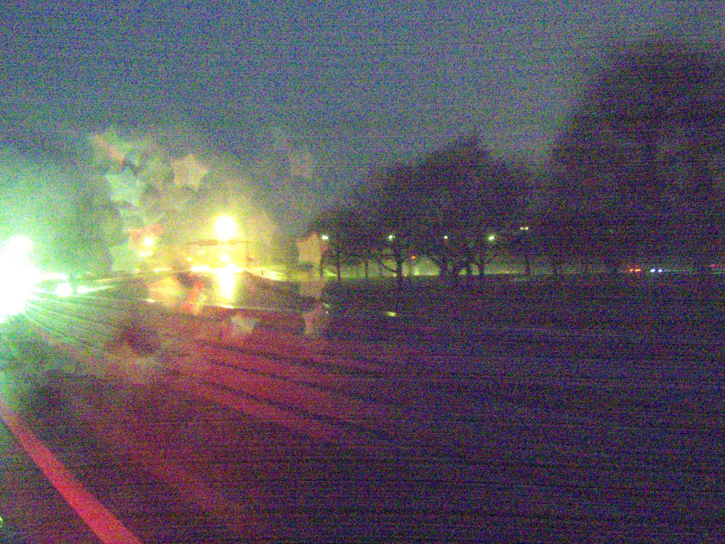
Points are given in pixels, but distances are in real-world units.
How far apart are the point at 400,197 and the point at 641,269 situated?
46.9 ft

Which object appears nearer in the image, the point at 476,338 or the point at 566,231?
the point at 476,338

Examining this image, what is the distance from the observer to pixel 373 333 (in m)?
11.2

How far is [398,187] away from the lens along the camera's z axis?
113ft

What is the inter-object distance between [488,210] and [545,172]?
7876 mm

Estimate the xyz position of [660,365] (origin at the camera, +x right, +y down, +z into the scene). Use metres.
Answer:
(7.10, 2.18, 11.28)

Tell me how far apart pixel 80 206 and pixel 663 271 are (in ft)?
244

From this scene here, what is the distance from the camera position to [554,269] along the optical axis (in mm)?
57684

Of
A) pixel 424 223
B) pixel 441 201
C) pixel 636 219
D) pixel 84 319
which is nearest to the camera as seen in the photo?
pixel 84 319

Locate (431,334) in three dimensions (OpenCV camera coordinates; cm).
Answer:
(167, 148, 1118)

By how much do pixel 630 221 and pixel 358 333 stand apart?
43.3 ft

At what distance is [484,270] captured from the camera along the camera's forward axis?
60663 millimetres

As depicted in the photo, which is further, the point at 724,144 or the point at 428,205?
the point at 428,205

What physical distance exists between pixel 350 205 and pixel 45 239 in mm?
52131

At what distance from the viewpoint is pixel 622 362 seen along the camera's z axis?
11.7 m

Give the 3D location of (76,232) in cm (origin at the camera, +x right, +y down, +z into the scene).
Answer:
(-4396, -587, 6699)

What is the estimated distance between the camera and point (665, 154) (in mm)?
18517

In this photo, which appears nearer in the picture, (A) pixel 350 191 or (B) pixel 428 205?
(B) pixel 428 205

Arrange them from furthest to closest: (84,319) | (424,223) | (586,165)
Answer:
(424,223), (586,165), (84,319)

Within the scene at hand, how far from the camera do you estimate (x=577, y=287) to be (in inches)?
1959

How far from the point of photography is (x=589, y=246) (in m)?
18.4

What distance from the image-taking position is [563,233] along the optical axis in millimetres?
20653

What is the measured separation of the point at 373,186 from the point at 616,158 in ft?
88.9
